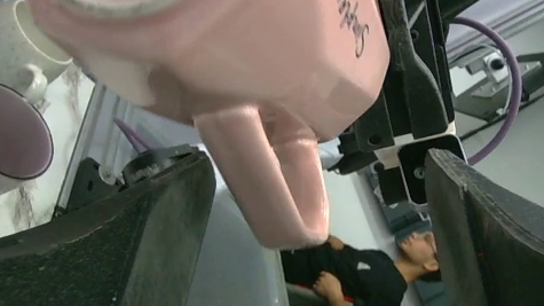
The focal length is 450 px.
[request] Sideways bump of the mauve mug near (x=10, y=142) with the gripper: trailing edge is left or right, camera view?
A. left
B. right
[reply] B
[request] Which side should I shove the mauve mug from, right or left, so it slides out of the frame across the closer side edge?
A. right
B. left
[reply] A
